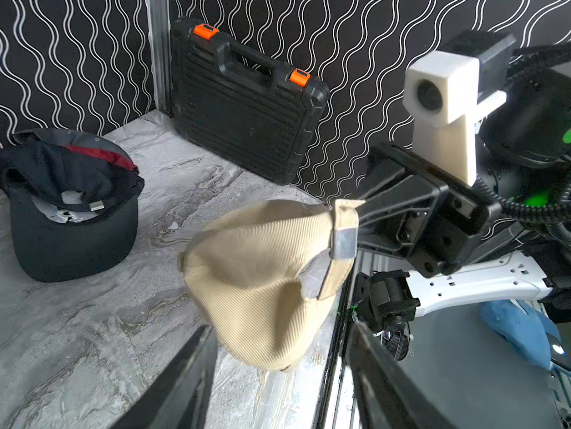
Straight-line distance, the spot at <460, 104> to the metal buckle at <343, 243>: 4.0 inches.
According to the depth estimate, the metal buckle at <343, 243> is 6.2 inches from the camera.
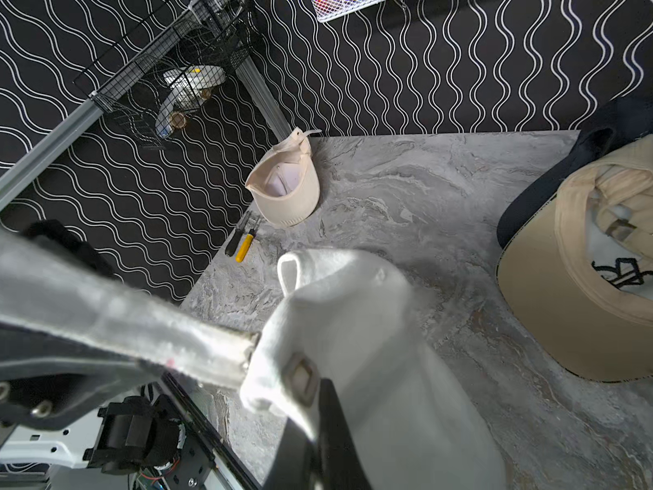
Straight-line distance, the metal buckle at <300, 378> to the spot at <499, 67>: 24.1 inches.
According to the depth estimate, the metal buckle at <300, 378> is 3.5 inches from the camera.
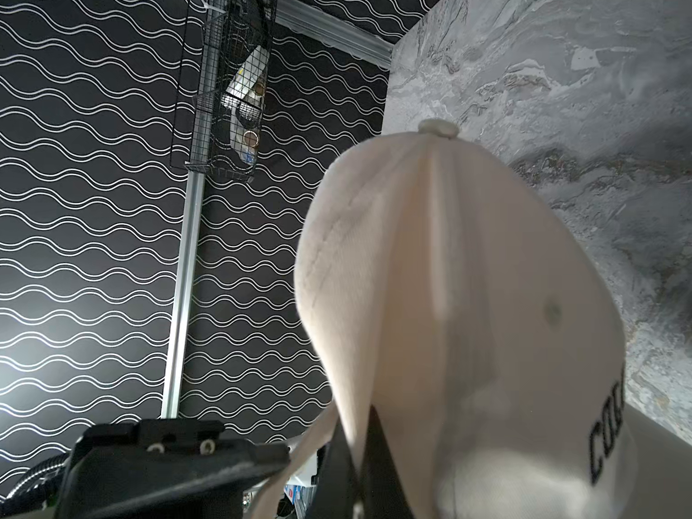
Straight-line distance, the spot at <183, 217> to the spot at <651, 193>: 27.9 inches.
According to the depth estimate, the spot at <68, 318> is 24.1 inches from the camera.
